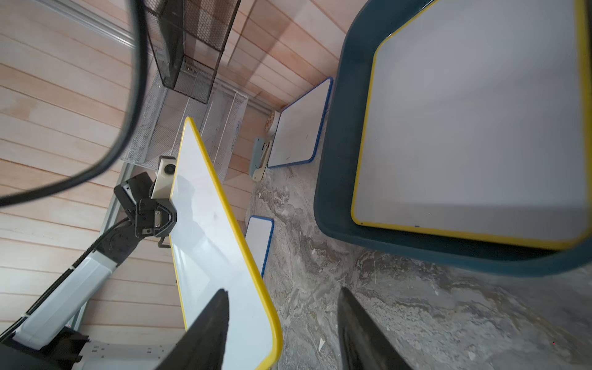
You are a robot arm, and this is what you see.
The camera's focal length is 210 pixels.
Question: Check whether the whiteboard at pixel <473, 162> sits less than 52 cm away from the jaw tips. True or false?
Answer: True

